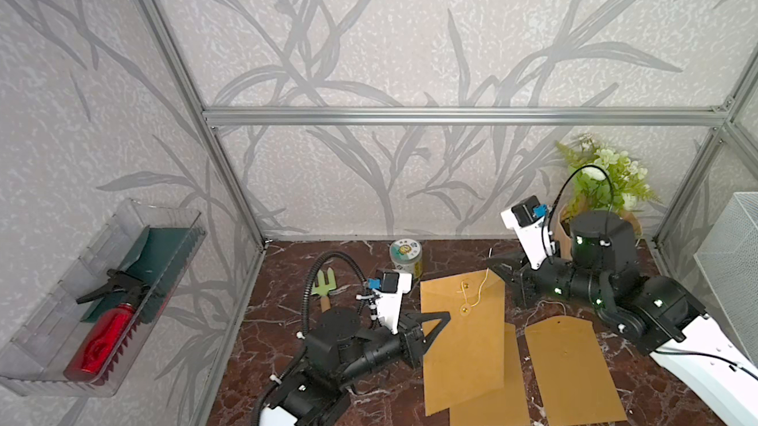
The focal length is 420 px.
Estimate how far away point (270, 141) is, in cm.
102.5
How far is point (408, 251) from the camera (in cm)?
108.9
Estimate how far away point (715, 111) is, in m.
0.948
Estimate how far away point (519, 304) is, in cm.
58.6
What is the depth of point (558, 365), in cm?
97.4
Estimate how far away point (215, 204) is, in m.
1.059
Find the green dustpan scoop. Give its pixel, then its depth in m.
(142, 284), 0.678 m
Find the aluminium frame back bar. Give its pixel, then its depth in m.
(679, 116), 0.955 m
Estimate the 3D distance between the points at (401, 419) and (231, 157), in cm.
75.8
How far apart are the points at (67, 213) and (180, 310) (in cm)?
33.0
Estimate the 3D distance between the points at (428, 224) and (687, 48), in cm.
72.9
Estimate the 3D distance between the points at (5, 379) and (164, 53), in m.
0.643
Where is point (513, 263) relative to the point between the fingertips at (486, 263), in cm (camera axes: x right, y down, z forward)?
3.0, 0.2, -7.0
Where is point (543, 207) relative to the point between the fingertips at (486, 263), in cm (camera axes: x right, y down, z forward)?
5.9, -6.8, -12.4
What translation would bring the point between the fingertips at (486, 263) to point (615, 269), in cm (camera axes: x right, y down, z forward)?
12.8, 1.3, -18.3
